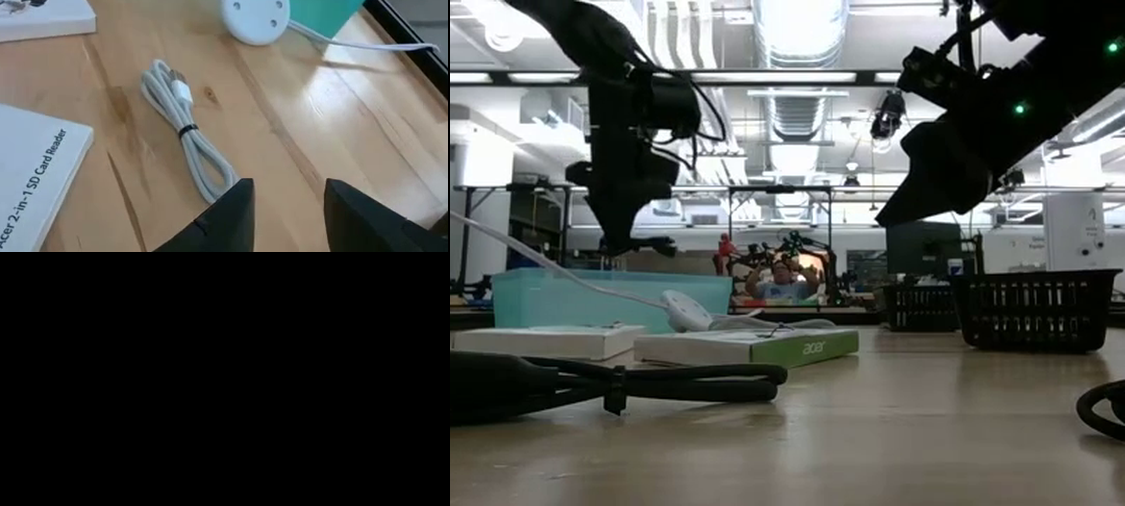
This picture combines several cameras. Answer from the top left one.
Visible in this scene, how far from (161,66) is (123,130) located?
0.178 feet

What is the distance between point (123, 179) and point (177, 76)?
0.08 meters

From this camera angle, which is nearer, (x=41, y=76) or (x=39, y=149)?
(x=39, y=149)

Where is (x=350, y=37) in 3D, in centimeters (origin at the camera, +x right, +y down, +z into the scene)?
(14.6, -10.2, 38.2)

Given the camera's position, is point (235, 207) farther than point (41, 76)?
No

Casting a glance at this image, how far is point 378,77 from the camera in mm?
351

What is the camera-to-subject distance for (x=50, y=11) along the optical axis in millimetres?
256

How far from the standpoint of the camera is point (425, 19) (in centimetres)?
255.9

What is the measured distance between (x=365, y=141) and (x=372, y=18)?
0.22m

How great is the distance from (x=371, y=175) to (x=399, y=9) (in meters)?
2.76

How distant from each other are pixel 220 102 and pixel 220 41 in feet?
0.24

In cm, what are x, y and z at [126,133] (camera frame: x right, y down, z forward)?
(-6.2, 0.5, 22.8)

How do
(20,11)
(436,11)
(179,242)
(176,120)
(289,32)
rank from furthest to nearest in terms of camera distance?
(436,11)
(289,32)
(20,11)
(176,120)
(179,242)

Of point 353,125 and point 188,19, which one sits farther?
point 188,19

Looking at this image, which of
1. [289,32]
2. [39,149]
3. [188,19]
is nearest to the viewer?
[39,149]

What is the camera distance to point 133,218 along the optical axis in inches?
7.68

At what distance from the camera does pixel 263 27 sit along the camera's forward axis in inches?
12.37

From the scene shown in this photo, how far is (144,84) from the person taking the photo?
247 millimetres

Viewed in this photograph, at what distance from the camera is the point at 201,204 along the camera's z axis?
0.21m

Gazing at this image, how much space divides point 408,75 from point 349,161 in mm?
176

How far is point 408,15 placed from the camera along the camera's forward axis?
2531 mm

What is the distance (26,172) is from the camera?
18.1cm

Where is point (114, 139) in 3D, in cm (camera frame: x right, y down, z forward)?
(-6.8, 0.9, 22.3)
